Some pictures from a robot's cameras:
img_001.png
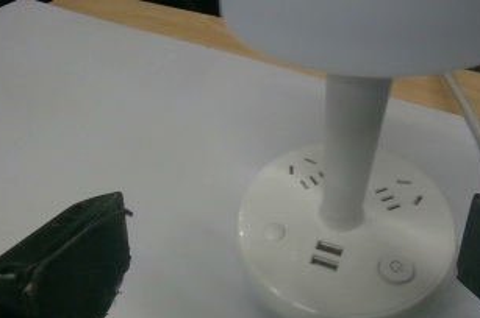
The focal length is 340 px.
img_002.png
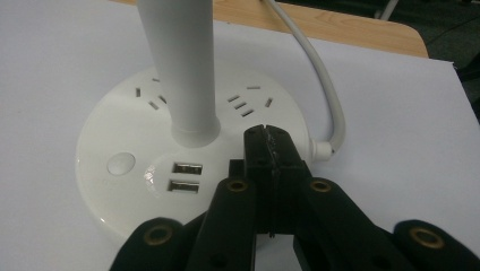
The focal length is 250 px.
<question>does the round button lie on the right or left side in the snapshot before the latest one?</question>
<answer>Right.</answer>
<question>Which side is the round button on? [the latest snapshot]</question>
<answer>Left.</answer>
